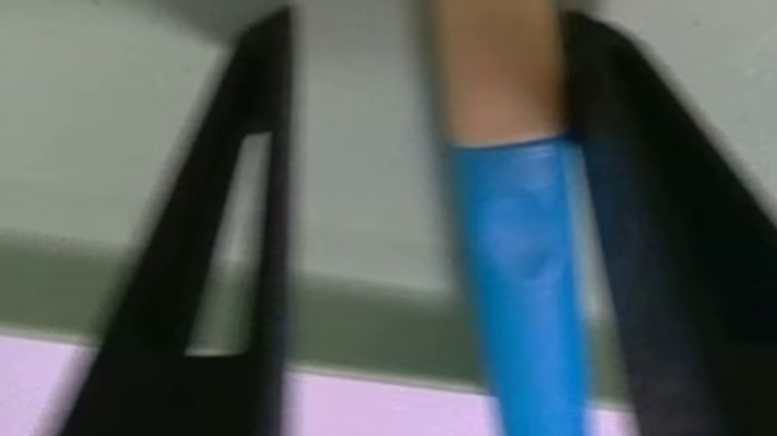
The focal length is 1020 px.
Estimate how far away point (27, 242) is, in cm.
14.8
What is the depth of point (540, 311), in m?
0.13
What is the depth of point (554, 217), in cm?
12.6
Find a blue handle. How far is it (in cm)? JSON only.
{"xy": [514, 178], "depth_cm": 12.4}
